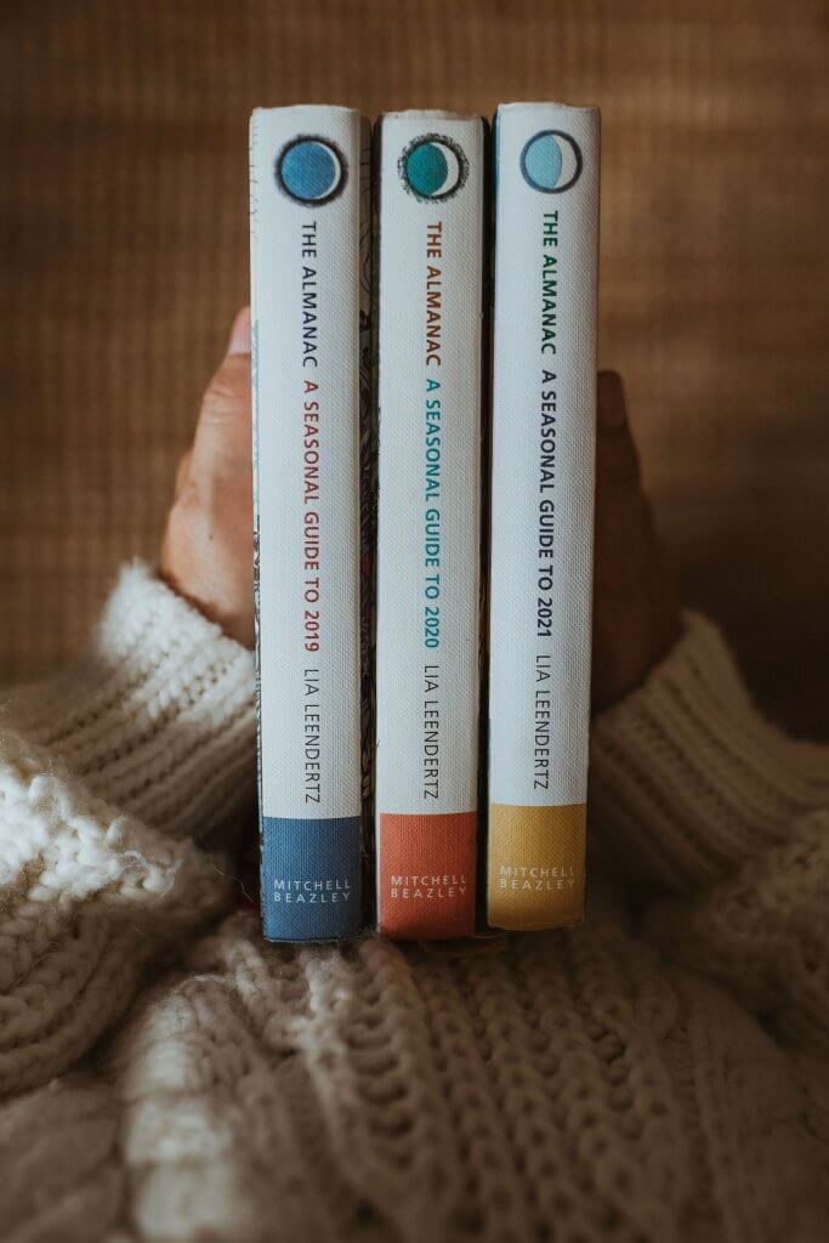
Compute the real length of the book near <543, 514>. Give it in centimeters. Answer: Roughly 16.3cm.
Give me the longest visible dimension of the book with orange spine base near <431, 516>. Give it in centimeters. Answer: Roughly 16.3cm.
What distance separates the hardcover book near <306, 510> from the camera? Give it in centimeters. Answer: Roughly 26.9cm.
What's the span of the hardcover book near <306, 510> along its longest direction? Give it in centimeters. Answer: Roughly 16.4cm.
